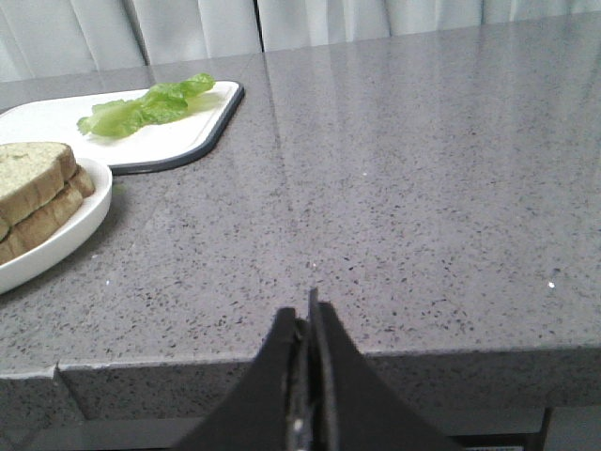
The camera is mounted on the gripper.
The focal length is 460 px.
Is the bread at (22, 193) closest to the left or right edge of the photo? Left.
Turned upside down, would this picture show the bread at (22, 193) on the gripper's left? No.
